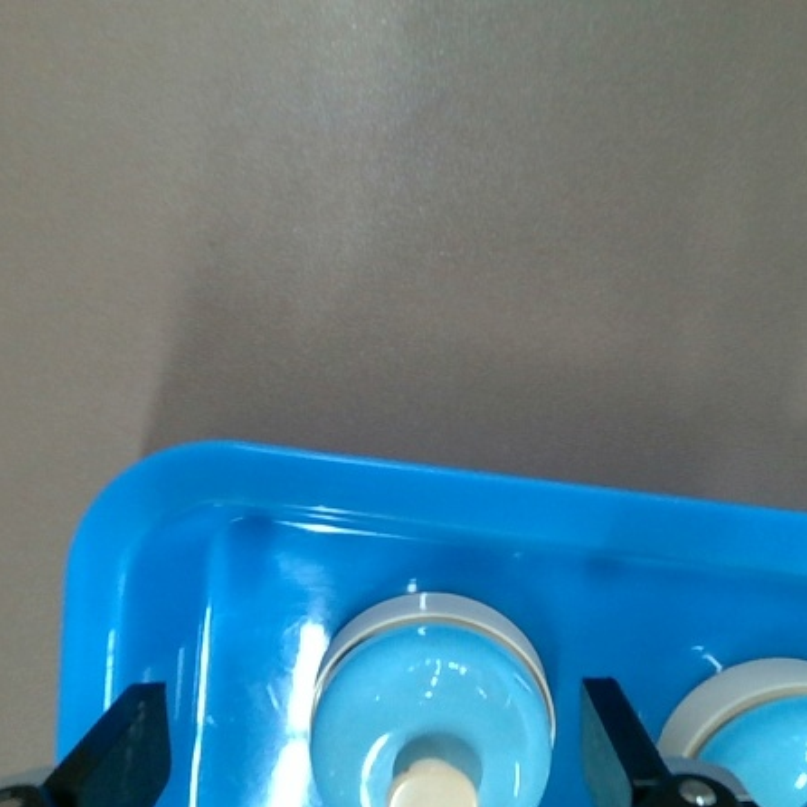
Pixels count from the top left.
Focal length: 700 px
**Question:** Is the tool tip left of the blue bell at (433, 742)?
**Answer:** Yes.

